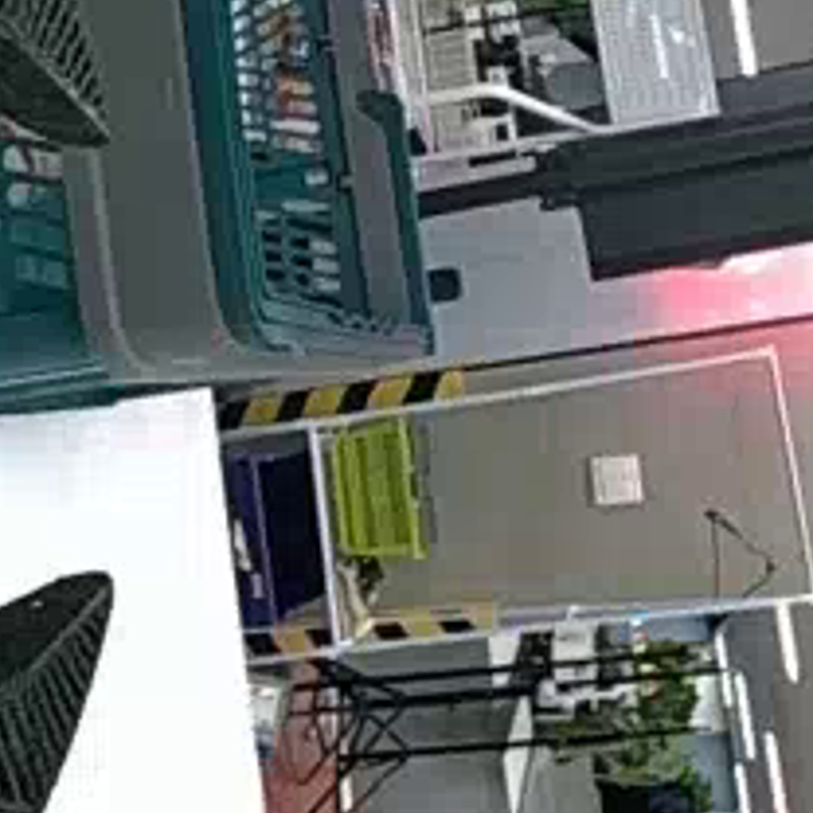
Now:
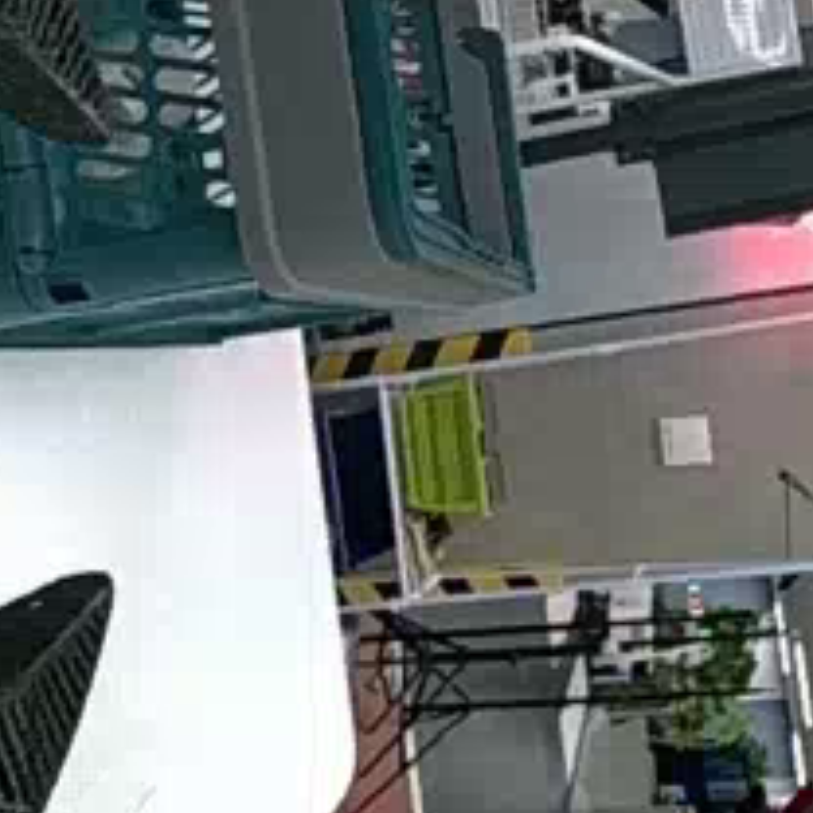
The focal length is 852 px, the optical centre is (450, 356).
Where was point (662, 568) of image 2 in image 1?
[594, 609]
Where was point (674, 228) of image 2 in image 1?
[599, 273]
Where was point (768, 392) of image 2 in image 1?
[696, 432]
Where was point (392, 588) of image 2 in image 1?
[323, 635]
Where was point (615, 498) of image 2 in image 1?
[549, 539]
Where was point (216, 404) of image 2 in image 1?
[112, 466]
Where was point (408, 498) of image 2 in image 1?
[339, 543]
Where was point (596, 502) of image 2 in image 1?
[529, 543]
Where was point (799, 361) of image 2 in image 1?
[725, 401]
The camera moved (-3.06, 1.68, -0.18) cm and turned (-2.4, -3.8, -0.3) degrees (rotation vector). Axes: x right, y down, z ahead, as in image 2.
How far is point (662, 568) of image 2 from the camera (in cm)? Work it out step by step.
Same point in image 1: (594, 609)
Lens distortion: small
With the camera's turn undone = (594, 609) rotated by (2.4, 3.8, 0.3) degrees = (650, 575)
Shift in x = 650 - 662 = -12 px
Pixels from centre = 650 - 450 = 200 px
Depth = (focal length * move right - pixels from centre * move ahead) / shift = (852 * (-3.06) - 200 * (-0.18)) / (-12) = (-2607.12 - (-36)) / (-12) = -2571.12 / (-12) = 214.3 cm
